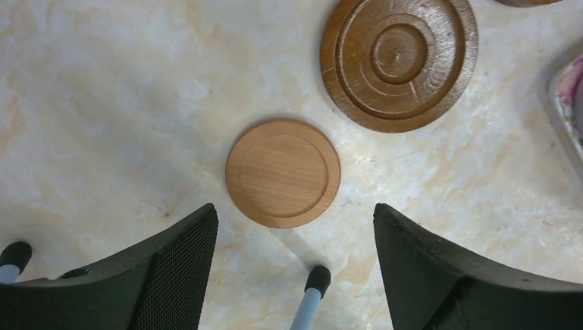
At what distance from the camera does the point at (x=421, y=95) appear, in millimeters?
Roughly 237 millimetres from the viewpoint.
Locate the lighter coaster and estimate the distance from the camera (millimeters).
(x=283, y=173), 256 millimetres
